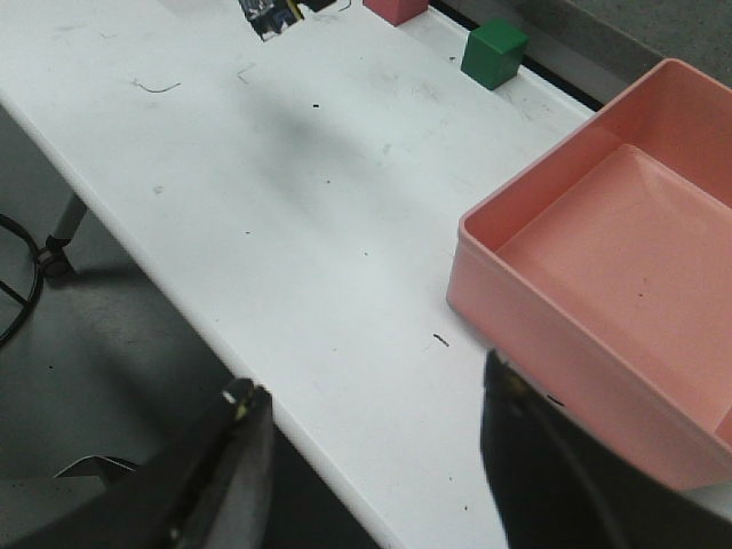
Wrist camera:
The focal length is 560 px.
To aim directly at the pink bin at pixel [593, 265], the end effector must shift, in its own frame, down.
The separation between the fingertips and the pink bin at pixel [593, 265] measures 44.0 cm.
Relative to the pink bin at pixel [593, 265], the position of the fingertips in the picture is lower.
